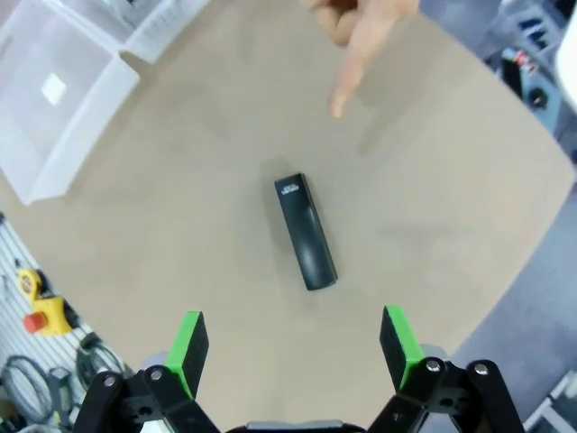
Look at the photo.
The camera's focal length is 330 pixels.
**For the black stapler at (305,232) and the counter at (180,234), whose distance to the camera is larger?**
counter

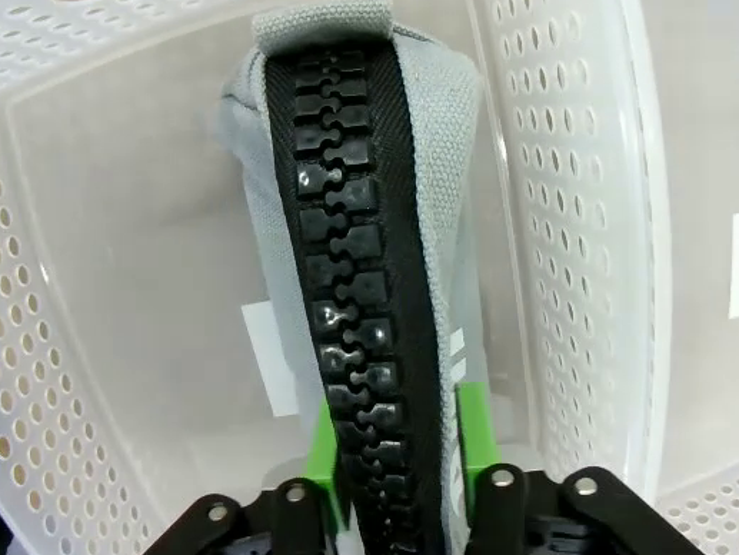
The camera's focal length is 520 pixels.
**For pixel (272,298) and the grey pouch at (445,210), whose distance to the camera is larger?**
pixel (272,298)

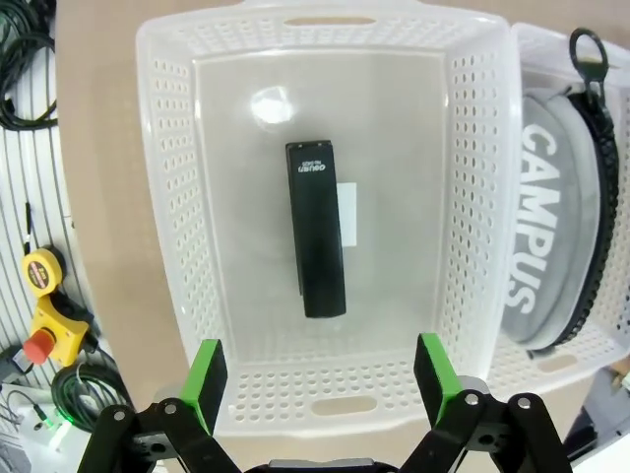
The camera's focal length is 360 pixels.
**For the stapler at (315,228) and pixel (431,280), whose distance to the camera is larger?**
pixel (431,280)

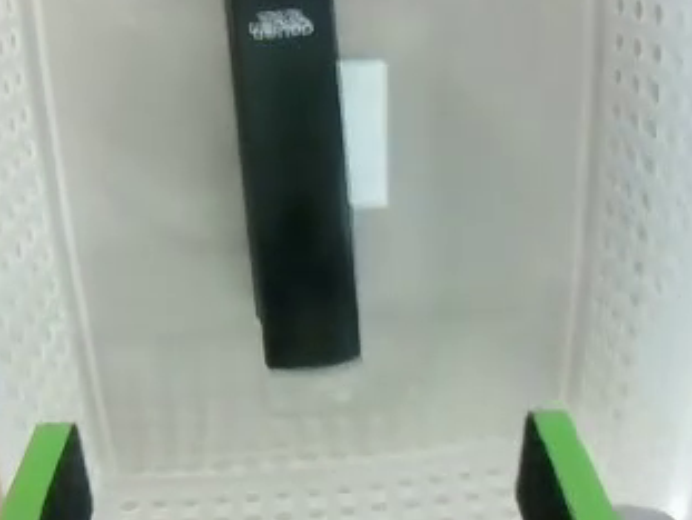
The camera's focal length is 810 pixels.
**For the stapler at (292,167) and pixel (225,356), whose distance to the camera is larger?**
pixel (225,356)

